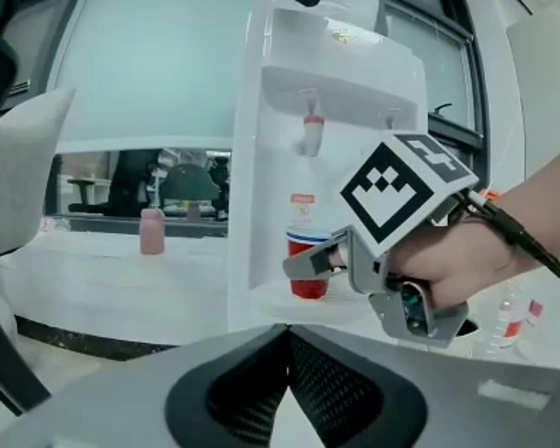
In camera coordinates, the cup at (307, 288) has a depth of 264 millimetres.
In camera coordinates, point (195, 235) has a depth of 904 millimetres.
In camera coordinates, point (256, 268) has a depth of 282 millimetres.
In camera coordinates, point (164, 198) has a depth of 918 millimetres.
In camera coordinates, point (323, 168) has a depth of 299 millimetres.
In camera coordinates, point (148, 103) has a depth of 776 millimetres.
